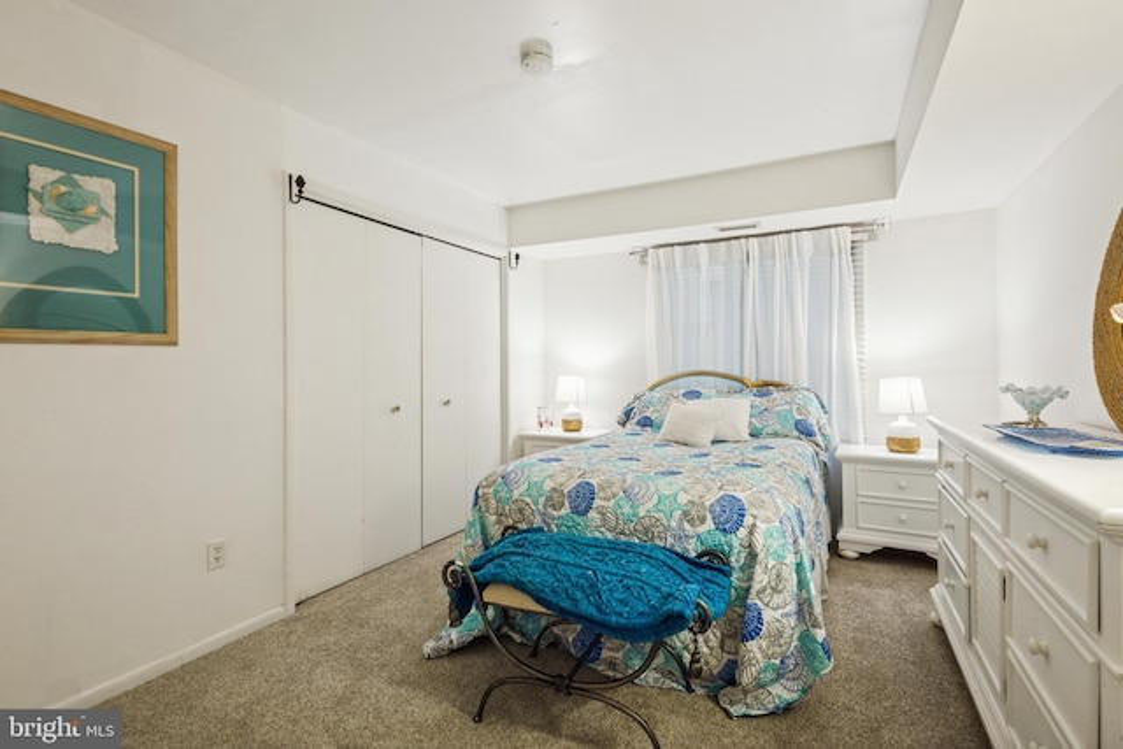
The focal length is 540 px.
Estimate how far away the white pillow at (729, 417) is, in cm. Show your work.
Opposite edges: (731, 397), (731, 442)
True span ≈ 26.1 cm
Apparent span = 442 − 397 = 45 px
Depth = focal length × true span ÷ apparent span = 540 × 26.1 ÷ 45 = 313.2 cm
